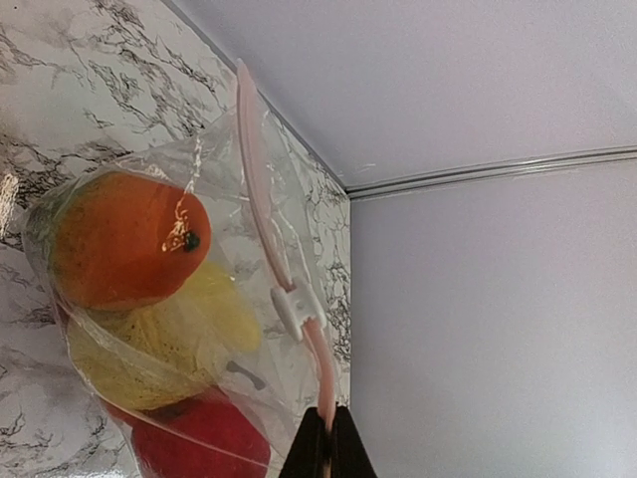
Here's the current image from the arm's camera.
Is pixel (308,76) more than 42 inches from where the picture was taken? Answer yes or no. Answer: No.
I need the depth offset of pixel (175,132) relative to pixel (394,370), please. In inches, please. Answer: About -15.5 inches.
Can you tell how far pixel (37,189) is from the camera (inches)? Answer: About 8.0 inches.
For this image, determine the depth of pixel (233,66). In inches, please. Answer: About 18.6 inches.
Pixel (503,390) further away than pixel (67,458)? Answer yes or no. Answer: Yes.
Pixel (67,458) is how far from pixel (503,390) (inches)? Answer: About 30.5 inches.
